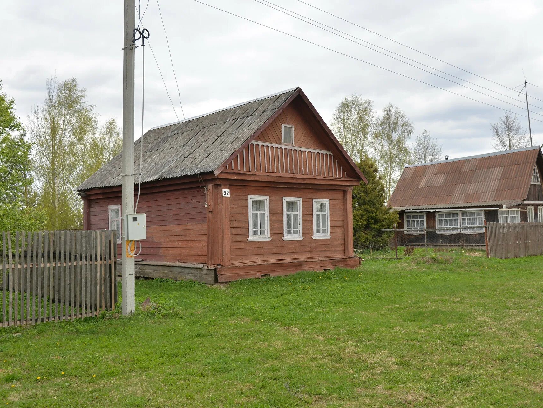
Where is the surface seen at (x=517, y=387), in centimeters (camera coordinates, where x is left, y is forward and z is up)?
(-281, 568, -210)

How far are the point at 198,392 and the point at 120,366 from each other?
4.95 ft

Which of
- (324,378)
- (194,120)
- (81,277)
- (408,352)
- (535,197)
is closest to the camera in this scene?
(324,378)

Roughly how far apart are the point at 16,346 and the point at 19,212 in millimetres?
7842

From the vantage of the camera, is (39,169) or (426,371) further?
(39,169)

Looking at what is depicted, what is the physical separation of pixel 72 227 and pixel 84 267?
25.1 meters

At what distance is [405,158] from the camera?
146 feet

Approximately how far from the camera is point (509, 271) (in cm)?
1762

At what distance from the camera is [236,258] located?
1517 cm

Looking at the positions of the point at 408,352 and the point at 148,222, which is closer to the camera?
the point at 408,352

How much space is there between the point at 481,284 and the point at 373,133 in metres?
30.6

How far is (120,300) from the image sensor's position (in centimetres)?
1103

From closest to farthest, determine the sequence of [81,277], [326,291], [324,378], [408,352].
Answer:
[324,378], [408,352], [81,277], [326,291]

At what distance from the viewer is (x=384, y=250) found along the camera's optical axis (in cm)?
2805

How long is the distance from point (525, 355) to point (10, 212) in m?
12.5

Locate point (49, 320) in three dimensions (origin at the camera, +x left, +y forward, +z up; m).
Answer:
(4.03, 9.01, -2.10)

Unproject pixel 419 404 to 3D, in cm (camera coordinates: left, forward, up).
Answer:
(-158, 530, -213)

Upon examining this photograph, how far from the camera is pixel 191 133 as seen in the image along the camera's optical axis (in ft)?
65.3

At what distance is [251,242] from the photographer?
15.6m

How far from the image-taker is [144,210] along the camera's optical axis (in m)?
17.7

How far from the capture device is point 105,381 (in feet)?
20.0

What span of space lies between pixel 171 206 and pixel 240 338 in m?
8.89

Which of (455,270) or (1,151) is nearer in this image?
(1,151)
